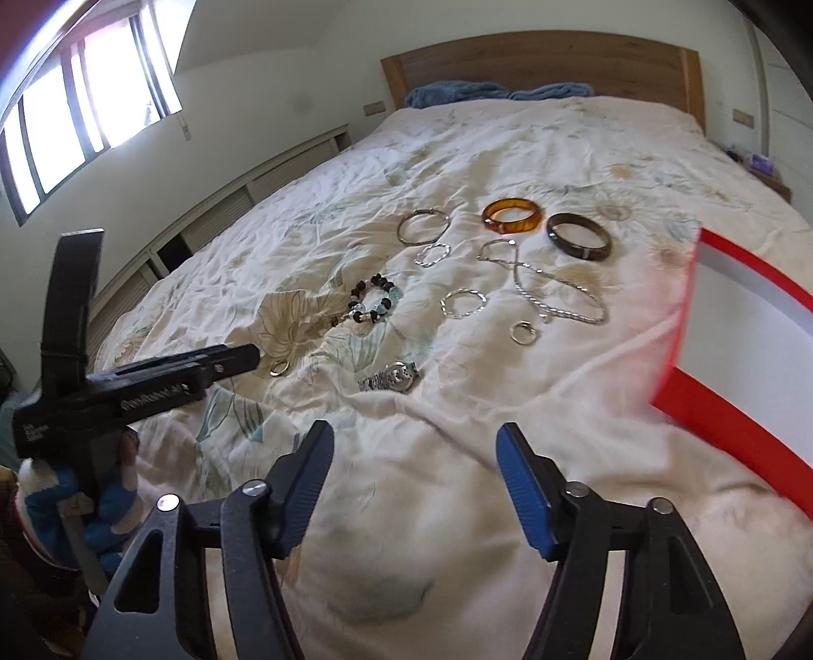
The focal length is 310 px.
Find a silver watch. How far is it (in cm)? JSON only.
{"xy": [393, 377], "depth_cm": 23.1}
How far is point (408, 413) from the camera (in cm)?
19.5
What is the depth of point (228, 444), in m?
0.20
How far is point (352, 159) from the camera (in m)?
0.95
